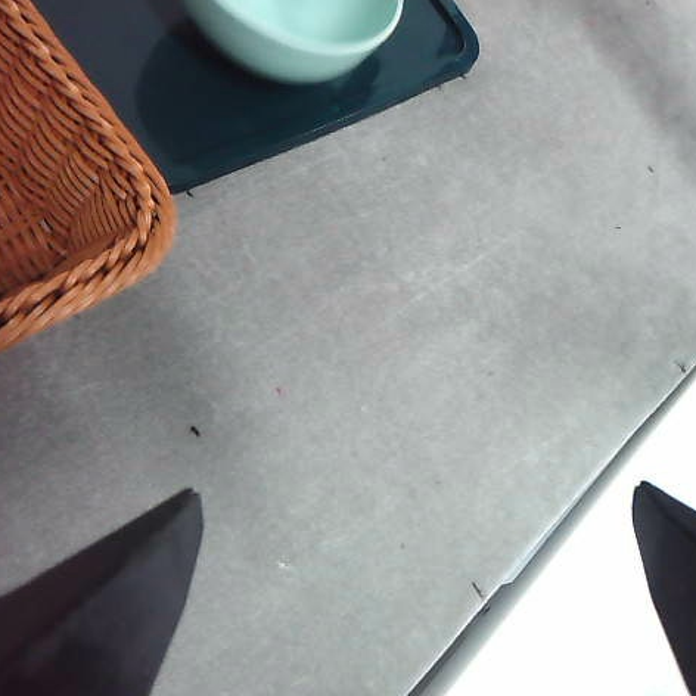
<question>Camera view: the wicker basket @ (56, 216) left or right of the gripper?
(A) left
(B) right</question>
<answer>A</answer>
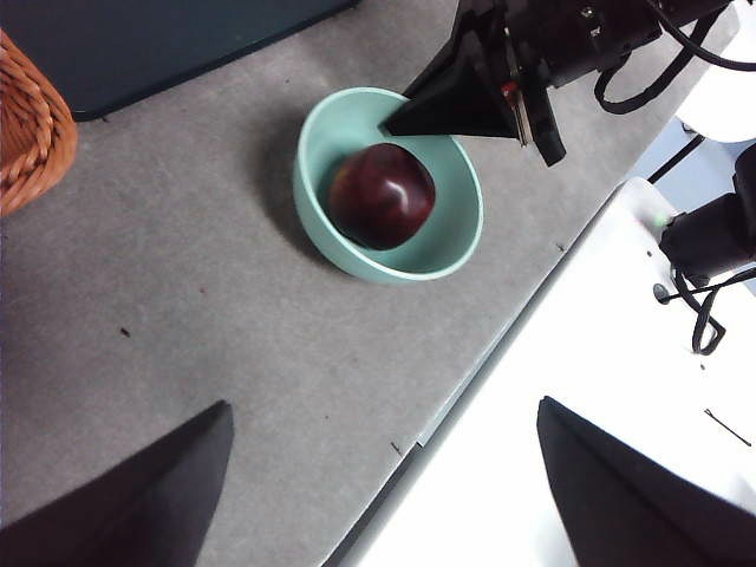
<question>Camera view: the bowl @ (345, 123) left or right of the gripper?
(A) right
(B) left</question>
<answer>B</answer>
